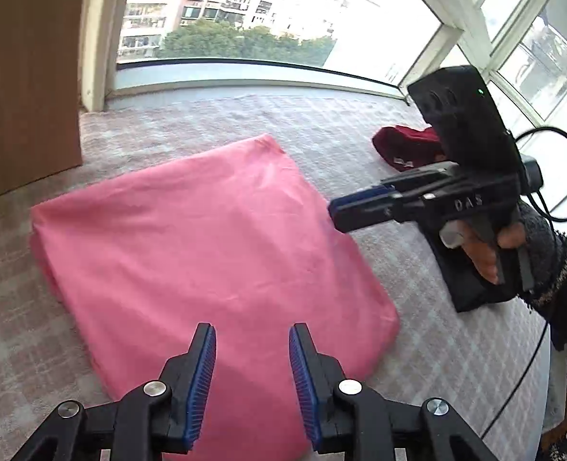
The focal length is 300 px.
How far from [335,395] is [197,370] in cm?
4.4

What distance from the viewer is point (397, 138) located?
0.42 m

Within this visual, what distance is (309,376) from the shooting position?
0.09 meters

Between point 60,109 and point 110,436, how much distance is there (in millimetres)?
219

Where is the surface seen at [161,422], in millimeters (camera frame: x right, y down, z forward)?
(-31, 50, 60)

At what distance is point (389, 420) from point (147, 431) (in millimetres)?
62

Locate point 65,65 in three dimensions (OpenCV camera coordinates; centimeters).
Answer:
(-14.6, -12.0, 13.9)

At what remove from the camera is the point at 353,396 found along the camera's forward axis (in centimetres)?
7.2

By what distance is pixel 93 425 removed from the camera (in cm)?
5.2

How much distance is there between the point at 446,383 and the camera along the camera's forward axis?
0.726 feet

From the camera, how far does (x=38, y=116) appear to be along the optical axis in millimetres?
148

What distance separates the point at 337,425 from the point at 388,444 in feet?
0.06

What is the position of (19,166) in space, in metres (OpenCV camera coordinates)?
(-0.203, -0.056, 0.158)

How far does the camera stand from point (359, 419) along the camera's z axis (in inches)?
2.48

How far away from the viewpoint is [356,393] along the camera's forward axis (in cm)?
7.4

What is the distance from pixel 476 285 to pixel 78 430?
380mm

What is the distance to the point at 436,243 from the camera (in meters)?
0.32
